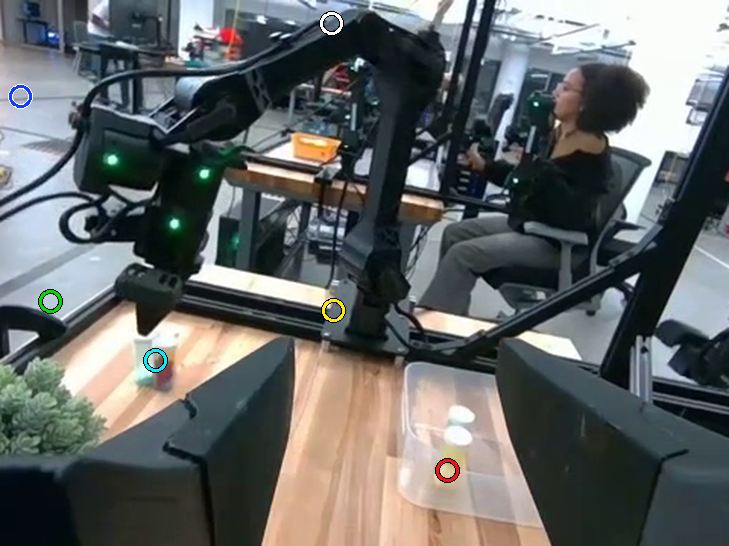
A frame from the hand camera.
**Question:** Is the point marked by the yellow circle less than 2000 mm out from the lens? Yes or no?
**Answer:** yes

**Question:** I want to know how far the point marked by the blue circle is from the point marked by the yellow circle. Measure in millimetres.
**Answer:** roughly 6167 mm

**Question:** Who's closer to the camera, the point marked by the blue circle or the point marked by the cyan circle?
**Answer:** the point marked by the cyan circle

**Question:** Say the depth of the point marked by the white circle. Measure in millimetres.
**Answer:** roughly 489 mm

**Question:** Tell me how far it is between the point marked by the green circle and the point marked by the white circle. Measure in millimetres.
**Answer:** roughly 2231 mm

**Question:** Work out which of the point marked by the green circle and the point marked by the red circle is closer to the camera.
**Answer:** the point marked by the red circle

